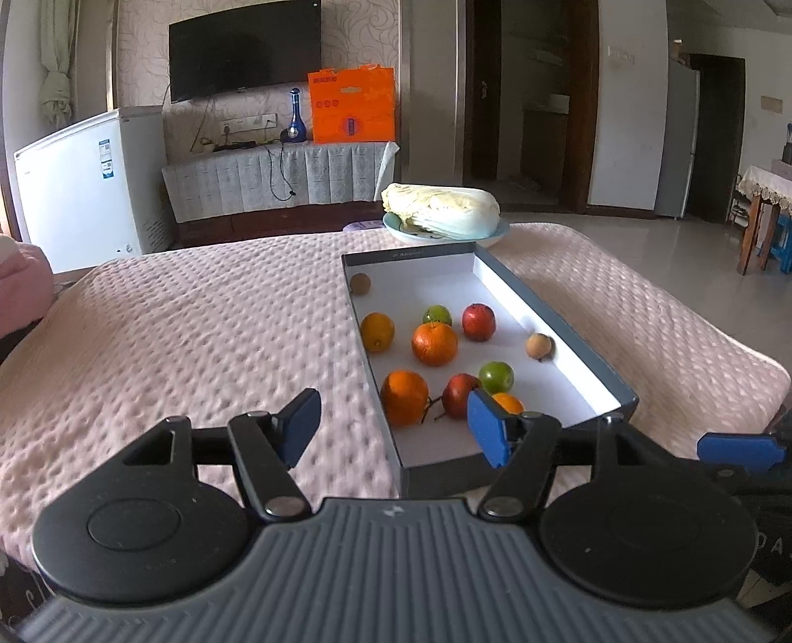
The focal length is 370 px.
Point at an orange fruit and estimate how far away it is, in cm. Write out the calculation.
Location: (435, 344)
Edge pixels: (412, 344), (458, 344)
Size in the image = 458 − 412 = 46 px
Real size ≈ 3.9 cm
Depth = focal length × real size / size in the image = 370 × 3.9 / 46 = 31.4 cm
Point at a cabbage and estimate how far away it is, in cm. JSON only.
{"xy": [452, 213], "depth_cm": 53.1}
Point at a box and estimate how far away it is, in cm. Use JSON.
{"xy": [397, 273], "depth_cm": 44.6}
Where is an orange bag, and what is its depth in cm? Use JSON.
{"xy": [353, 103], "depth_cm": 154.4}
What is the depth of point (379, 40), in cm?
172.1
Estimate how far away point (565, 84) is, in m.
2.903
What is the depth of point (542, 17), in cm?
252.5
